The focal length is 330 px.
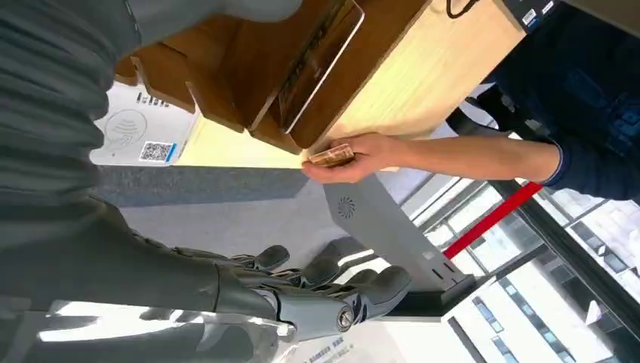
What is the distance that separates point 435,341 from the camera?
315.3 centimetres

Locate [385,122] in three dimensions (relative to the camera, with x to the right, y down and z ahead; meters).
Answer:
(0.094, -0.088, 0.472)

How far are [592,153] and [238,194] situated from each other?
162.9 cm

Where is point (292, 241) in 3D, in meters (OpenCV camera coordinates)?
(-0.246, 0.505, 2.864)

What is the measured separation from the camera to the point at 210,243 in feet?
7.088

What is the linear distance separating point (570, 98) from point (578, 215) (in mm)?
3330

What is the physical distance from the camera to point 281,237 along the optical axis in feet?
8.769

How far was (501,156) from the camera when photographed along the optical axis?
51.3cm

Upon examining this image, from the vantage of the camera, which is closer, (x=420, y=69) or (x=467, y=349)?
(x=420, y=69)

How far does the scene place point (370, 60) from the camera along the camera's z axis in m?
0.153

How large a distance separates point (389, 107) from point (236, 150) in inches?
8.51

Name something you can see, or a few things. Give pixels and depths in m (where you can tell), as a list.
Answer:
- card [316,64]
- sensor [133,131]: 0.244 m

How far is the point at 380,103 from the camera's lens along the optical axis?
1.395ft

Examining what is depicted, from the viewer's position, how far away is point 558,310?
3.059 m

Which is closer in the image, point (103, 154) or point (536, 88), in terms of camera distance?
point (103, 154)

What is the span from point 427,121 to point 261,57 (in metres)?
0.426

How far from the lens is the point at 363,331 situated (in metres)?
3.169

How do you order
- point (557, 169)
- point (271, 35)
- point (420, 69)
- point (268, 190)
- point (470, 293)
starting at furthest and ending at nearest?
point (268, 190) → point (470, 293) → point (557, 169) → point (420, 69) → point (271, 35)
